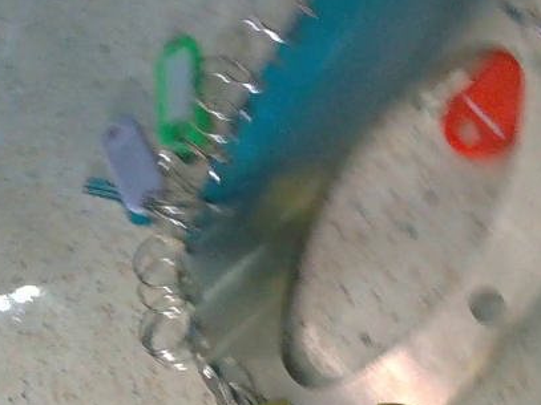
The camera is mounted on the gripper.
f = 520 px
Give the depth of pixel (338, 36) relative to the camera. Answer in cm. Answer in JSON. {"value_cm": 17.3}
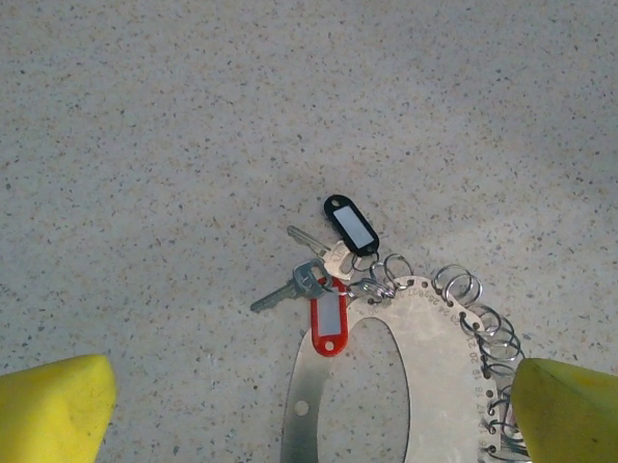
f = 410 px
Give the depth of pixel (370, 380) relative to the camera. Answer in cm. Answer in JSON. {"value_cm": 23.8}
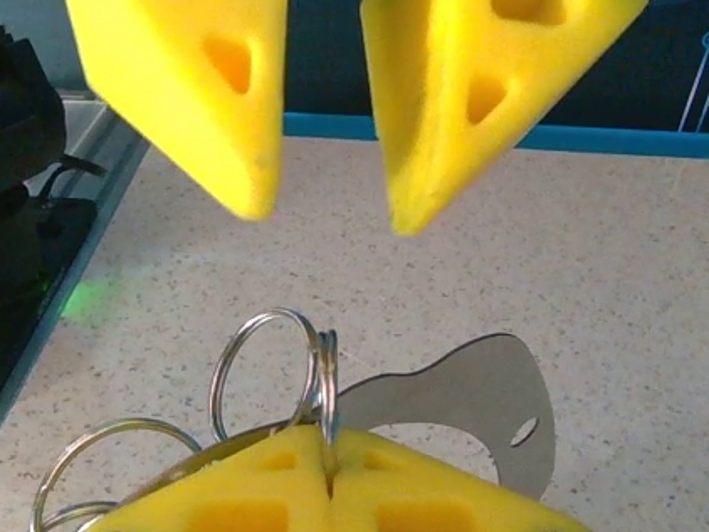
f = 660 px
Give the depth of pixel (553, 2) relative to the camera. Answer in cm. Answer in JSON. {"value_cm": 7.8}
